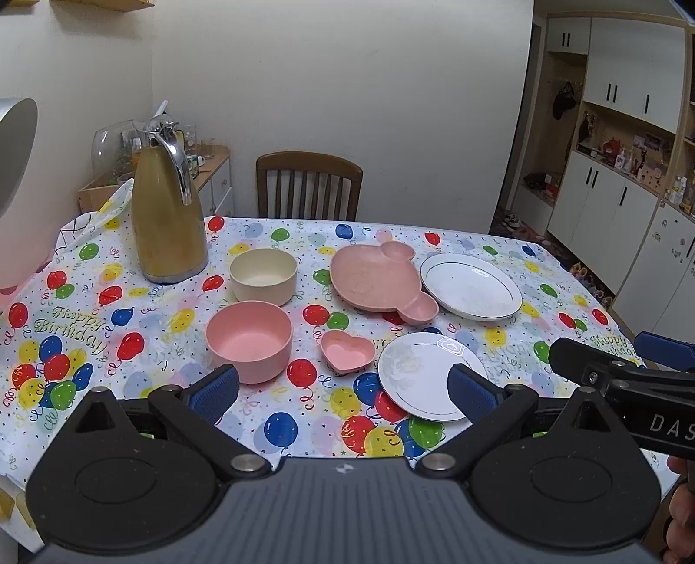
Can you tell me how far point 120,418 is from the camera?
0.068 m

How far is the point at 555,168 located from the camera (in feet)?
8.331

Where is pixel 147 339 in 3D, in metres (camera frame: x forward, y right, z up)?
(0.409, -0.286, -0.072)

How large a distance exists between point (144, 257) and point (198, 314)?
172 millimetres

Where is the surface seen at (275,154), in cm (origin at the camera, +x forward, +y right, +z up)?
(123.4, -27.9, 55.5)

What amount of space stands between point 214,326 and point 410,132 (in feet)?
3.963

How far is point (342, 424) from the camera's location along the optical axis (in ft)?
1.175

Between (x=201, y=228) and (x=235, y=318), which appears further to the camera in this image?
(x=201, y=228)

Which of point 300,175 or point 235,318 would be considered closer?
point 235,318

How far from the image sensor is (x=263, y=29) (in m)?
0.934

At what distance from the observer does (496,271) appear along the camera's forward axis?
638mm

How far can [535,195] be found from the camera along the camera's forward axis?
8.657 feet

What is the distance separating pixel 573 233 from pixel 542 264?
205.0 cm

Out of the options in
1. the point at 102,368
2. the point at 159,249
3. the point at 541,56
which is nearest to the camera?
the point at 102,368

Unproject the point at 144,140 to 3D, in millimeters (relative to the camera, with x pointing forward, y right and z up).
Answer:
(413, -321, 241)

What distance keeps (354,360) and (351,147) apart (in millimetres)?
1093

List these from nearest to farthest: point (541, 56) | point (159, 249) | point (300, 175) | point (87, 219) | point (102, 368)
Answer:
1. point (102, 368)
2. point (159, 249)
3. point (87, 219)
4. point (300, 175)
5. point (541, 56)

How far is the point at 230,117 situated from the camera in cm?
114.3

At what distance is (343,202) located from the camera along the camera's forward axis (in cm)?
132.4

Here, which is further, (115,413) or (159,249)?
(159,249)

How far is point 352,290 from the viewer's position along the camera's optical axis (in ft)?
1.857

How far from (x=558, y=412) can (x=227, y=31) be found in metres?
1.441

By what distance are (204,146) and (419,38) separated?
3.211 ft
